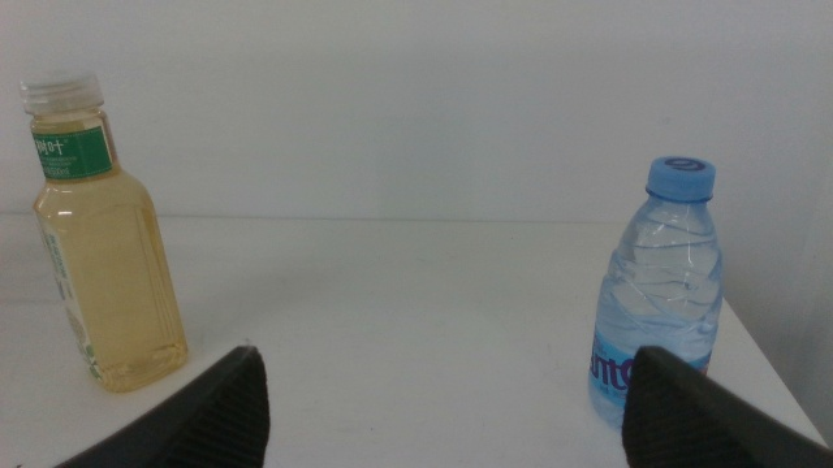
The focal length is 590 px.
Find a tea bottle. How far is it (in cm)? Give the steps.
Position in the image: (106, 247)
Edges: (55, 79), (145, 385)
Size in the image = sqrt((145 - 55)**2 + (385 - 79)**2) = 319 px
Actual size ~ 20.5 cm
Depth = focal length * actual size / size in the image = 590 * 20.5 / 319 = 37.9 cm
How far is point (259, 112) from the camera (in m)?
0.617
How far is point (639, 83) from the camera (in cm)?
56.9
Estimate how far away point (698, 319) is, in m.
0.306
